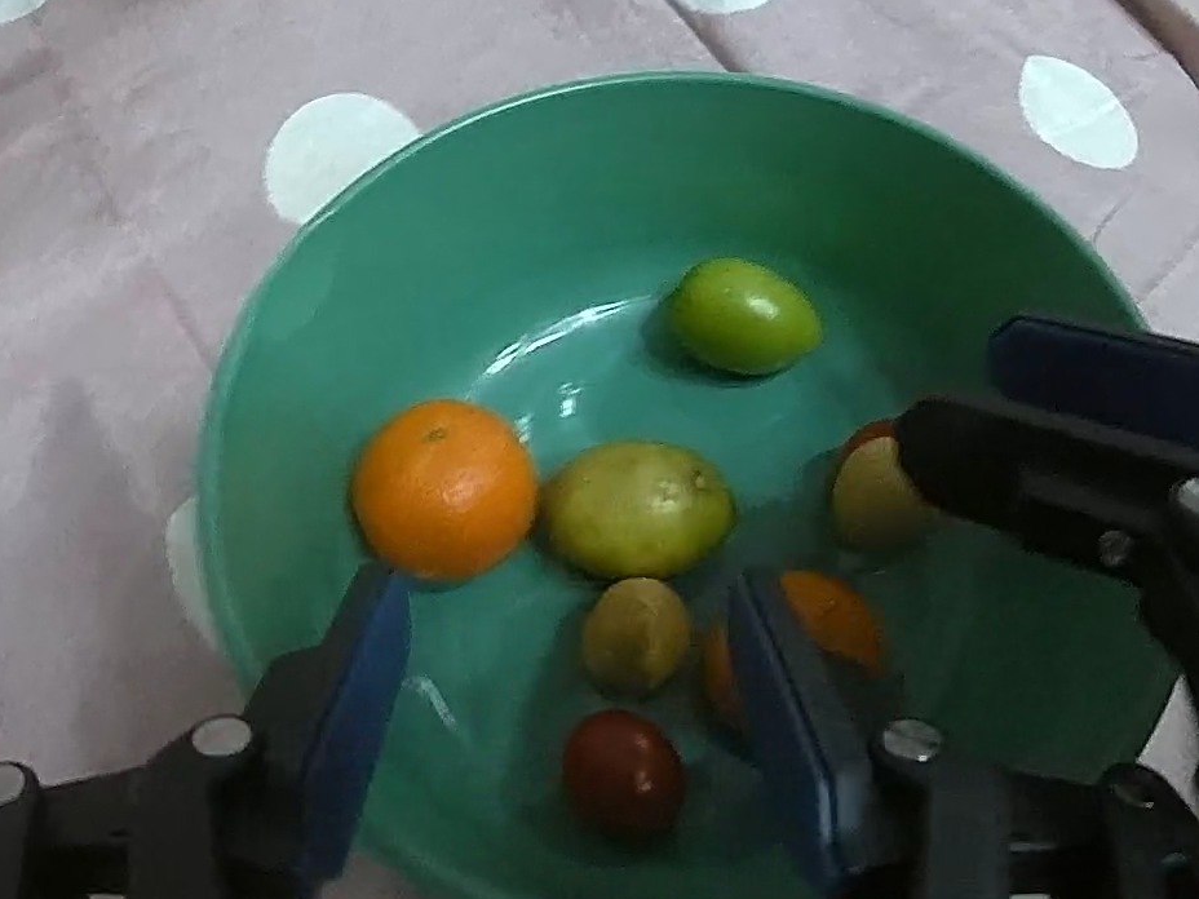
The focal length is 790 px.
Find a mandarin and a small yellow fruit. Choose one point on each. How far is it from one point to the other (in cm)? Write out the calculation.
Mandarin: at (447, 494), depth ≈ 18.1 cm
Small yellow fruit: at (635, 636), depth ≈ 17.4 cm
Offset across the image ≈ 5.4 cm
Depth offset = 18.1 − 17.4 = 0.7 cm
Total distance = √(offset across the image² + depth offset²) = √(5.4² + 0.7²) = 5.4 cm
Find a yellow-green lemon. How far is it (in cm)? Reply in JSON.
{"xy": [641, 513], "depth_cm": 18.1}
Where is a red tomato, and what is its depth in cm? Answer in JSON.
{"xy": [622, 771], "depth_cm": 15.4}
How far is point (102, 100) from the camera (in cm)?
25.4
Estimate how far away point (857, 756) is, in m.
0.074
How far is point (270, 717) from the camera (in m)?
0.081
